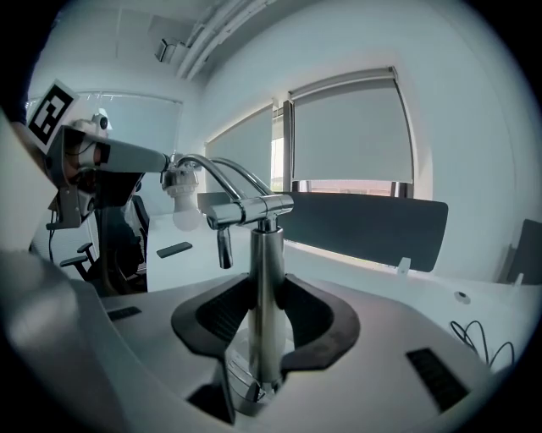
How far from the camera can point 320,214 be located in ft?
1.653

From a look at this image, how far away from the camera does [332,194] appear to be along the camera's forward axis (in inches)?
18.19

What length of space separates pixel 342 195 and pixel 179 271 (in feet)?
2.091

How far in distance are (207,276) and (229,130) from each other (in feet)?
4.645

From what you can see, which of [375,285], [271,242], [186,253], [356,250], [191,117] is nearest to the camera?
[271,242]

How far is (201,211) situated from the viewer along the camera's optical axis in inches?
54.93

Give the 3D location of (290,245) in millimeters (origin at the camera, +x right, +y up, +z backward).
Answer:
(101, -159, -622)

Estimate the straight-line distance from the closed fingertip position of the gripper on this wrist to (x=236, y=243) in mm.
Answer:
554

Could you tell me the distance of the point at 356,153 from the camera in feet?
1.915

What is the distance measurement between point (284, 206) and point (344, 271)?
1.448 feet

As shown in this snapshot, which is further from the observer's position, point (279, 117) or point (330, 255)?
point (279, 117)

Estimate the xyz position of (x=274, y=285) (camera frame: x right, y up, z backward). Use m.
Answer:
(0.003, -0.050, -0.083)

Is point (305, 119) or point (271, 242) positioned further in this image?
point (305, 119)

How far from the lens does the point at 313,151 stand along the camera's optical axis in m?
0.742

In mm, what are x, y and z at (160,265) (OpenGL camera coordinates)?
(-405, -192, -366)

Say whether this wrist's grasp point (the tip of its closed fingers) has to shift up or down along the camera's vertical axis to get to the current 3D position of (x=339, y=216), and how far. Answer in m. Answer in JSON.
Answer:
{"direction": "up", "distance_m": 0.045}

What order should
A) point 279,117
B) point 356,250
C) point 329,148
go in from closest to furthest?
point 356,250 → point 329,148 → point 279,117

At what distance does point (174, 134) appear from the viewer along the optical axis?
1.332 metres

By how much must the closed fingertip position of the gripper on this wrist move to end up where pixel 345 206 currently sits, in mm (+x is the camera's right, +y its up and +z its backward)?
(282, 79, -328)

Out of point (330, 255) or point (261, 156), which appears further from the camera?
point (261, 156)

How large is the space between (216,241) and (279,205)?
25.68 inches

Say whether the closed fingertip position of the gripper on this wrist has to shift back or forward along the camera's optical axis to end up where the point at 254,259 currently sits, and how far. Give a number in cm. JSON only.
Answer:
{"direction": "back", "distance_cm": 2.2}

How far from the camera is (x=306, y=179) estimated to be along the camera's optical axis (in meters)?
0.802

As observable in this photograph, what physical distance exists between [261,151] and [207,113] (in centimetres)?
109.8

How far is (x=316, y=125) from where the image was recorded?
2.297 feet

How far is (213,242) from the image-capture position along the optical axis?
634 mm

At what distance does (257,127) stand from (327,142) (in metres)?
0.594
